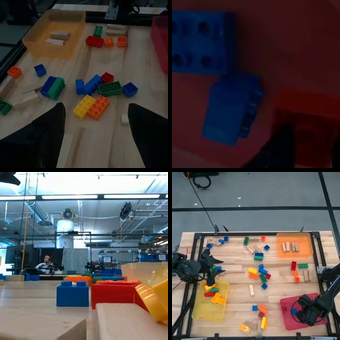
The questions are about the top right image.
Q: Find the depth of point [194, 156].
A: Somewhere near 17 centimetres.
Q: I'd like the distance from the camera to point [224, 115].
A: Point [224, 115] sits about 12 centimetres away.
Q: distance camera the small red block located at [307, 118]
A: Around 9 centimetres.
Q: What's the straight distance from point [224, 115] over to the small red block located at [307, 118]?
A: They're about 5 centimetres apart.
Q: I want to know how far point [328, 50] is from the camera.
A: Depth: 12 centimetres.
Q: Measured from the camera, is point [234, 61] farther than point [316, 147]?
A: Yes
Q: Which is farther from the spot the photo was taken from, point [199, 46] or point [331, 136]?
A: That's point [199, 46].
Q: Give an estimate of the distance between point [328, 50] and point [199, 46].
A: 7 centimetres or so.
